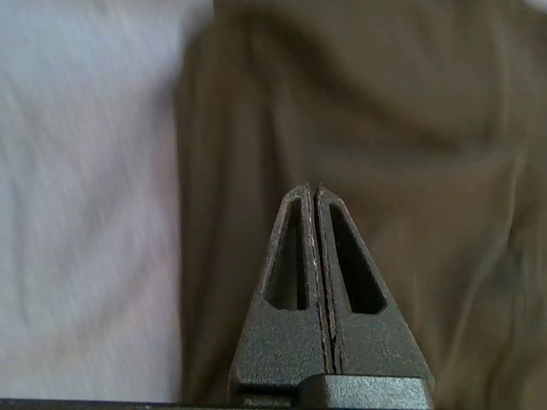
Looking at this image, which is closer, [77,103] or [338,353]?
[338,353]

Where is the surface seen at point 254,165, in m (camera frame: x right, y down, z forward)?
(-0.007, -0.016, 0.148)

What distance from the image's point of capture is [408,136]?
0.574 ft

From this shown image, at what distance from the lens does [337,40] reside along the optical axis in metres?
0.162

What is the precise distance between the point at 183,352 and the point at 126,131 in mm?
88

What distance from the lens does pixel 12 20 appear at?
13.1 cm

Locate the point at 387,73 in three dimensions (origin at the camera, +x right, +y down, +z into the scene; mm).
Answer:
(53, -61, 171)

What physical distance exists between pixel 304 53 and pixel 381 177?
0.207ft

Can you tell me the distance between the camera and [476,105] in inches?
7.41

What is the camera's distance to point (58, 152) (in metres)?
0.134

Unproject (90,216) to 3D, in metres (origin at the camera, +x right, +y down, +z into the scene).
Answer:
(-0.067, 0.004, 0.135)

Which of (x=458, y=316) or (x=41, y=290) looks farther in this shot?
(x=458, y=316)

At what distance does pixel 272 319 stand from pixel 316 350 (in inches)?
0.46

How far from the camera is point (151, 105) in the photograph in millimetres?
147

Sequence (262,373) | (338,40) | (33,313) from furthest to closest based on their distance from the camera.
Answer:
(338,40)
(33,313)
(262,373)

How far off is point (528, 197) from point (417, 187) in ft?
0.270

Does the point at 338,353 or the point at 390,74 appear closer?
the point at 338,353

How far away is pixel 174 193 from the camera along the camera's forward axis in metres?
0.146

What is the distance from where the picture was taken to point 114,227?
138 millimetres

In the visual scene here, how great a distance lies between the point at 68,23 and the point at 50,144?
0.151 feet

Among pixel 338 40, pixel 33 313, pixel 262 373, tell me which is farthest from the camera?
pixel 338 40

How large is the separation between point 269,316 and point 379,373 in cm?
2.5

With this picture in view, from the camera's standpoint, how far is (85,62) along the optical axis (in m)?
0.139
